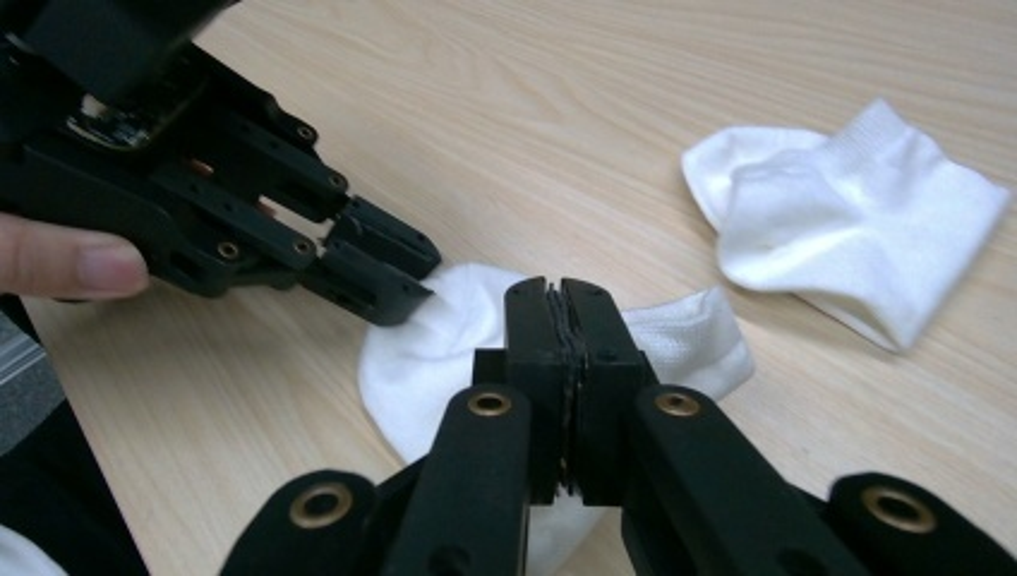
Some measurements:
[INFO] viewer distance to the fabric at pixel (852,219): 182 millimetres.
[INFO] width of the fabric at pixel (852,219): 98 millimetres.
